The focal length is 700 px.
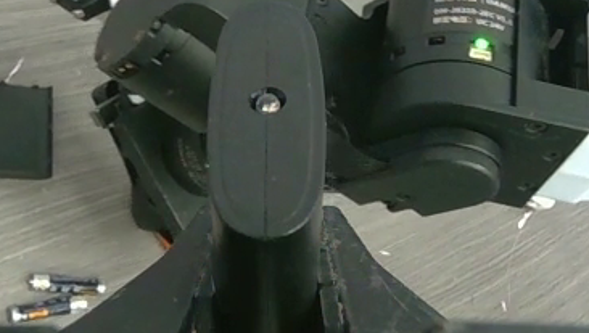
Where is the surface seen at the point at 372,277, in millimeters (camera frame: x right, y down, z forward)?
(11, 15, 98)

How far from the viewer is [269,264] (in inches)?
3.32

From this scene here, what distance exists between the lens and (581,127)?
0.693 feet

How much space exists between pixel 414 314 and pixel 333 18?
18.7 centimetres

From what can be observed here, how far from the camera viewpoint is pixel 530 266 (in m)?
0.62

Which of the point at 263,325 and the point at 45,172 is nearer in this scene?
the point at 263,325

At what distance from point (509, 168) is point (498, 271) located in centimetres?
38.8

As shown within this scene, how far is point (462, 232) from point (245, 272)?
527mm

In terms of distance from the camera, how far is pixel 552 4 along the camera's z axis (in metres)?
0.24

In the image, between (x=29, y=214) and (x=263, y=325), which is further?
(x=29, y=214)

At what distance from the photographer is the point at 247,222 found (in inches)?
3.22

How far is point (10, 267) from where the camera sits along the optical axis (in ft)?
1.31

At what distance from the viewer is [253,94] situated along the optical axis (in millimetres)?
91

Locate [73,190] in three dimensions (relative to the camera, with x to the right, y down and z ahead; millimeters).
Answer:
(-138, 15, 431)

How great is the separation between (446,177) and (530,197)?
0.137 ft

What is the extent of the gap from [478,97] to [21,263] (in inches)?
11.71

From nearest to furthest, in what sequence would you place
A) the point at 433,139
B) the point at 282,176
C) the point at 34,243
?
the point at 282,176
the point at 433,139
the point at 34,243

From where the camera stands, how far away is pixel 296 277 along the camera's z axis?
0.286 ft

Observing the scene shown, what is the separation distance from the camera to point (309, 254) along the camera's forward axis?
8.6 centimetres

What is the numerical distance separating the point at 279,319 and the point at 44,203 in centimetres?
36.1

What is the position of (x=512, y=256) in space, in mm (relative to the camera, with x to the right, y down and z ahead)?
(188, 77, 611)

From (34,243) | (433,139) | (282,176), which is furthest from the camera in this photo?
(34,243)

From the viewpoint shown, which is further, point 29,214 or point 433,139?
point 29,214
